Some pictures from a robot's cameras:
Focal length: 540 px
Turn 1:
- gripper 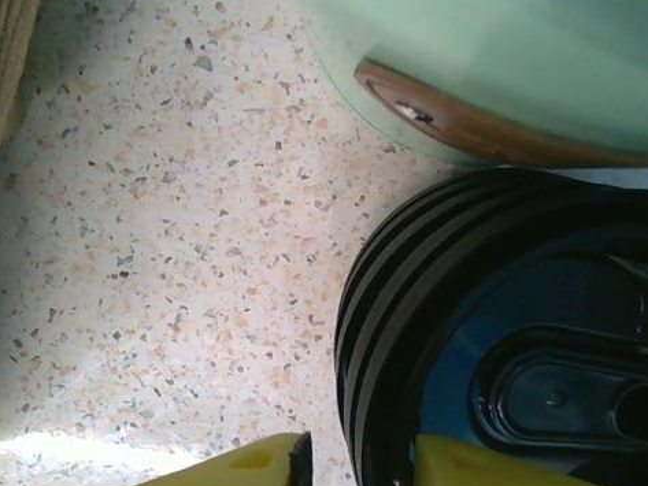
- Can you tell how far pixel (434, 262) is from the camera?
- 0.099 m
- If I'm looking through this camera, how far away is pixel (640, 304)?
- 0.110 m
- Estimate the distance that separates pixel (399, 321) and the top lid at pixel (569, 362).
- 0.039 m
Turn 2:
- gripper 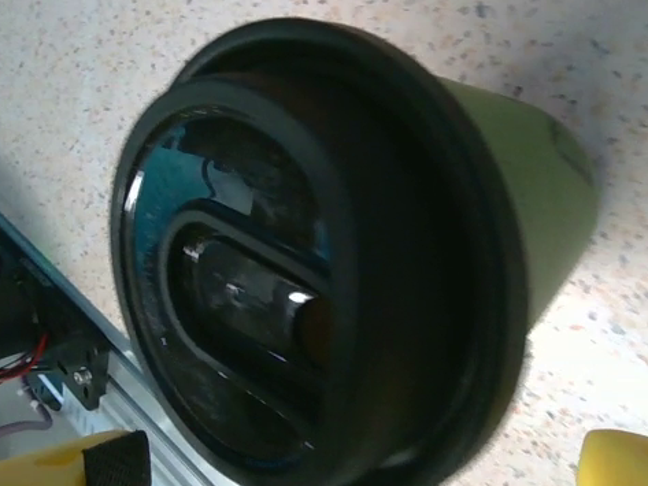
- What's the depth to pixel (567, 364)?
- 0.177 m
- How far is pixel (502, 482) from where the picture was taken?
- 0.202 m
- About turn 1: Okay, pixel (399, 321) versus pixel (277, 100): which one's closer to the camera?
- Pixel (399, 321)
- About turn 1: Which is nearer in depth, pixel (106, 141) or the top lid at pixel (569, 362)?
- The top lid at pixel (569, 362)
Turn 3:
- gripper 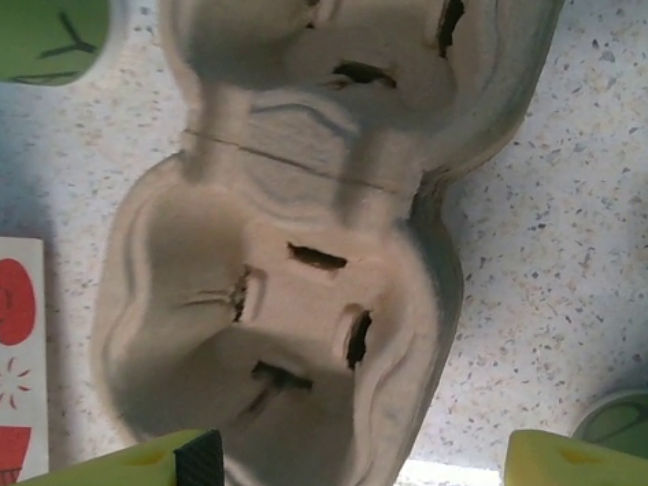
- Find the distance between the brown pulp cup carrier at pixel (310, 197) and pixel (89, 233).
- 0.185 m
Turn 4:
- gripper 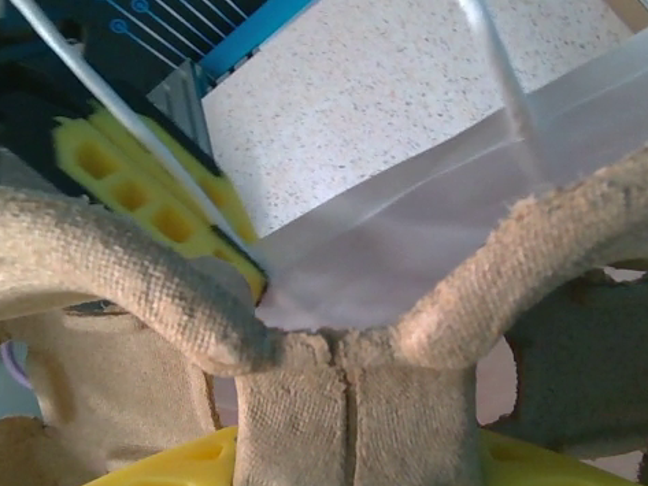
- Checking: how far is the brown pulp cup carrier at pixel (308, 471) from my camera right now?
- 0.062 m
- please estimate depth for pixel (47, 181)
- 0.118 m
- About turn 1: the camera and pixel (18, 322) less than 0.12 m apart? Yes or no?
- No
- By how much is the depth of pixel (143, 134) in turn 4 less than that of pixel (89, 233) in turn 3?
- 0.144 m
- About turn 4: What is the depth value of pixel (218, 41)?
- 0.676 m
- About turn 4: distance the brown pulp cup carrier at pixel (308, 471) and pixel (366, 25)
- 0.518 m
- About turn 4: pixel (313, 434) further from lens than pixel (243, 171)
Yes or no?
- No
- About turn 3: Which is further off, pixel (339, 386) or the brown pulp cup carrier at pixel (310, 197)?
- Pixel (339, 386)
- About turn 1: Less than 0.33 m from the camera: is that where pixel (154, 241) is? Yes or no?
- Yes
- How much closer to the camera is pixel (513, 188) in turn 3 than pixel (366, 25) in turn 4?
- 0.304 m
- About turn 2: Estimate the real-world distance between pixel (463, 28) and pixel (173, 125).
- 0.122 m
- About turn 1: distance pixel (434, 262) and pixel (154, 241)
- 0.101 m
